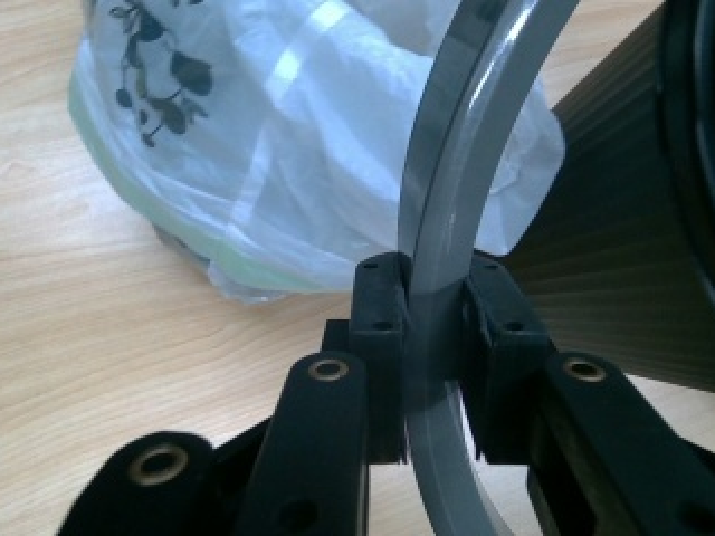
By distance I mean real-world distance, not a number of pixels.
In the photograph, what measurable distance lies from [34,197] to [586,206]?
37.4cm

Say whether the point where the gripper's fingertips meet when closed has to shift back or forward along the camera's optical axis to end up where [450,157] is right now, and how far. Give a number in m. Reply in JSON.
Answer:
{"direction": "back", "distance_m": 0.029}

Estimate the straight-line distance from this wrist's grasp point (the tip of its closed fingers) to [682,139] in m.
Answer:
0.110

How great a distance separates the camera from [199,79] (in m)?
0.213

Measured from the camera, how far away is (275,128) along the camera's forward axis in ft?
0.725

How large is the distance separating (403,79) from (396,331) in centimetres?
14.8

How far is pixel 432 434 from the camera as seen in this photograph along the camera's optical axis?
0.307 ft

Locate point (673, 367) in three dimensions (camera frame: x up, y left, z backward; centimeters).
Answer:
(-4.6, -14.5, -21.4)

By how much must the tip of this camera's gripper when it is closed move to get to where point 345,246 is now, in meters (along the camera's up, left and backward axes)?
(0.018, 0.022, -0.145)

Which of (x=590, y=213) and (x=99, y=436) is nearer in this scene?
(x=590, y=213)

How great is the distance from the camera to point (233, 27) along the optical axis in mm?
187

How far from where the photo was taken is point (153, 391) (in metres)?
0.362

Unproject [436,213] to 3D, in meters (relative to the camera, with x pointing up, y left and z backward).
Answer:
(0.010, -0.014, -0.086)

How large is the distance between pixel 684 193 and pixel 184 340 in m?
0.331

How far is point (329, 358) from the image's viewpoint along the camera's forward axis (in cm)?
7.5

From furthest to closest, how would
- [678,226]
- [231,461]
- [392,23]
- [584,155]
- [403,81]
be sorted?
[392,23]
[584,155]
[403,81]
[678,226]
[231,461]

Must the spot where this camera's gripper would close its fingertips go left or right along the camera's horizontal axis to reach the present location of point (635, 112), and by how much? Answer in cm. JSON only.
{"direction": "right", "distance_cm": 9.1}

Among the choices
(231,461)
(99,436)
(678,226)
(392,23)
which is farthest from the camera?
(99,436)

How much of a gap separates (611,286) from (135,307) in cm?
32.0

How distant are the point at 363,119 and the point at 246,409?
25.4cm

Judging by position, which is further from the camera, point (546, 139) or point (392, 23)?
point (392, 23)

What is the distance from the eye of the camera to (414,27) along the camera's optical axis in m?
0.247

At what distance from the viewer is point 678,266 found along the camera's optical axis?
0.168 metres

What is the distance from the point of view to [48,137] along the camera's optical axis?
37.1cm

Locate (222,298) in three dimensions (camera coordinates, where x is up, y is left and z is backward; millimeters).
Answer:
(-23, 104, -378)

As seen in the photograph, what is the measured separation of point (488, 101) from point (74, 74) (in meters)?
0.298

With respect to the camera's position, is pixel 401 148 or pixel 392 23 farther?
pixel 392 23
